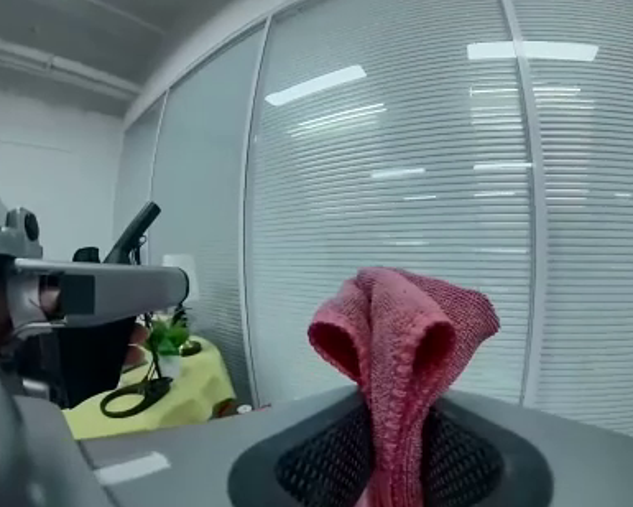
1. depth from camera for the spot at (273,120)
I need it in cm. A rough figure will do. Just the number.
110
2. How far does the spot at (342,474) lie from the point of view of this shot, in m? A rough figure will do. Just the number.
0.07
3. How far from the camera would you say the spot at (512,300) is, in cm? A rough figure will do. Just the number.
57
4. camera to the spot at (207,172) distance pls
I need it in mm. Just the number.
1380
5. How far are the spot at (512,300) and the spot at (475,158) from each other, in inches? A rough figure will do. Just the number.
18
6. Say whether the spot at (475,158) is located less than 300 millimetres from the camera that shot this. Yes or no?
No.
